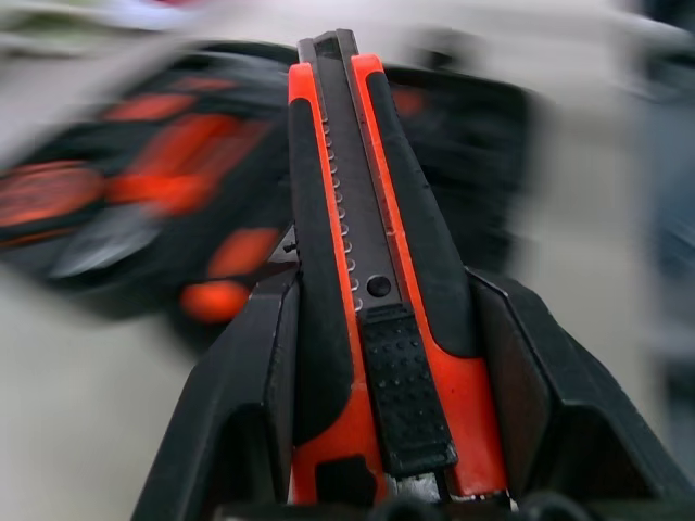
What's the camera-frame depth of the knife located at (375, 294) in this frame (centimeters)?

9.0 centimeters

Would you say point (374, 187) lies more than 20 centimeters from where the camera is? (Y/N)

N

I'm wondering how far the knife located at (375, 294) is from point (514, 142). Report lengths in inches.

8.0 inches

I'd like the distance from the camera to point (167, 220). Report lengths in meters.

0.205 meters

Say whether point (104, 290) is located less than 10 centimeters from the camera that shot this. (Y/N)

N

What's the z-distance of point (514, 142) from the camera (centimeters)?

25.5 centimeters

